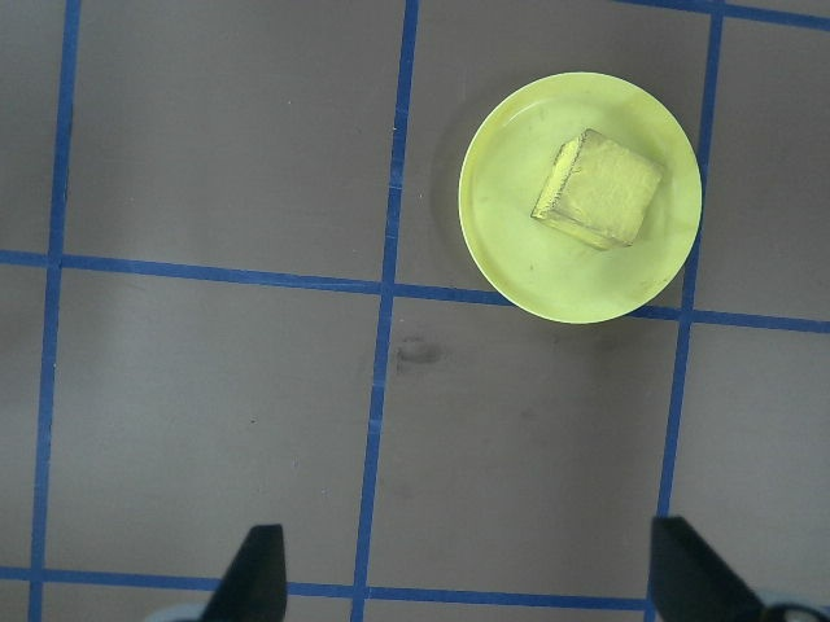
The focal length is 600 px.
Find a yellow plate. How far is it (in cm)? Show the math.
Position in the image: (560, 279)
Edge pixels: (580, 73), (580, 322)
Size in pixels = 322 − 73 = 249 px
Physical size ≈ 18.4 cm
Distance from the camera = focal length × physical size / size in pixels = 600 × 18.4 / 249 = 44.3 cm
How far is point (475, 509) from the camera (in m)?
0.47
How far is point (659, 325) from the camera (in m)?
0.47
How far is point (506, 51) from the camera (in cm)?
45.1
